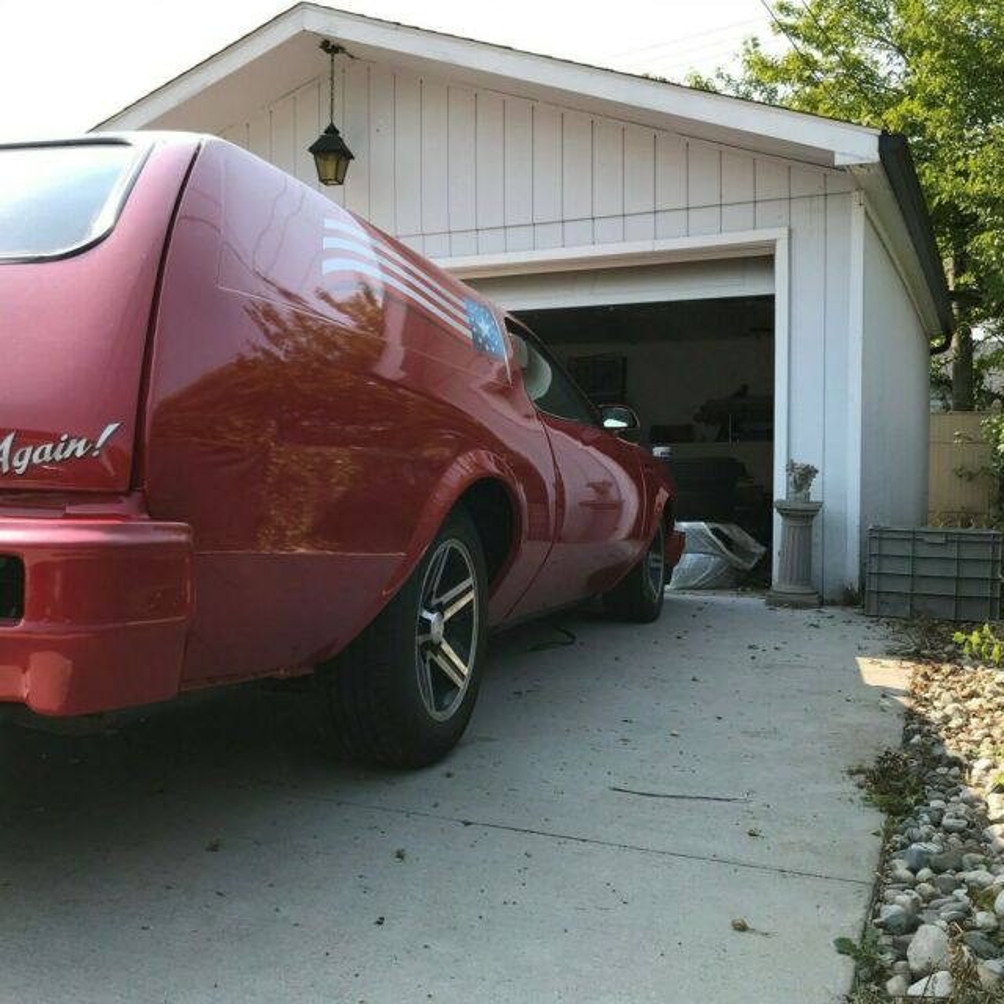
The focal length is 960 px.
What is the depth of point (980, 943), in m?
2.08
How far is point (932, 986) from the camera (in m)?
1.92
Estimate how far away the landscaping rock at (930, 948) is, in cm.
204.5
